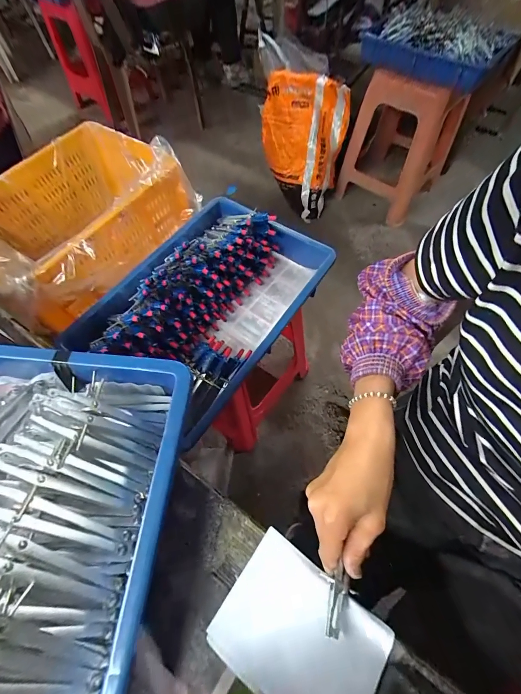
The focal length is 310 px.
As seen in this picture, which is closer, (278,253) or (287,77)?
(278,253)

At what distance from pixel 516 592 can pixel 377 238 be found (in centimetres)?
117.7

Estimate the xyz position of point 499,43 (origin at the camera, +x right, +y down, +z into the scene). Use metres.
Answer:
(0.707, -0.898, 0.882)

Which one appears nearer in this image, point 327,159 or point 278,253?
point 278,253

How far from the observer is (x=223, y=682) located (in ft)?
0.840

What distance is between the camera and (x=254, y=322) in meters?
0.583

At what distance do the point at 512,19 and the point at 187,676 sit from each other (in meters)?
1.739

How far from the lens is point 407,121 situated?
1.196 metres

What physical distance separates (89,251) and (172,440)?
0.520 m

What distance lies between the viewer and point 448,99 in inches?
36.54

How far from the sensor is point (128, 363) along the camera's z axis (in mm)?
299

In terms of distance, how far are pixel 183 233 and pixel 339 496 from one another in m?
0.524

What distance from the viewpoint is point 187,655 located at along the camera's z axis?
0.268m

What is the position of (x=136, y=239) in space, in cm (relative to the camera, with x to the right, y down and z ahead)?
(-30.1, -26.3, 74.3)

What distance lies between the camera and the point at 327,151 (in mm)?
1172

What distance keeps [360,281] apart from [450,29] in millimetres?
1143

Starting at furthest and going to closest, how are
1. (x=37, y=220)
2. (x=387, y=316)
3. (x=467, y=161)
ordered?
(x=467, y=161)
(x=37, y=220)
(x=387, y=316)

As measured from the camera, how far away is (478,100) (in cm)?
110.3

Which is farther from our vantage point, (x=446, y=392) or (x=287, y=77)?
(x=287, y=77)

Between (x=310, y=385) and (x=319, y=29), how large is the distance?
6.635 feet

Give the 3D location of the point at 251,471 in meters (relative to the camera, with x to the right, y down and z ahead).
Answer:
(-0.026, 0.362, 0.897)

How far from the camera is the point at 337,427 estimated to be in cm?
97.8

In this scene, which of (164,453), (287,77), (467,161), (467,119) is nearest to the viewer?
(164,453)
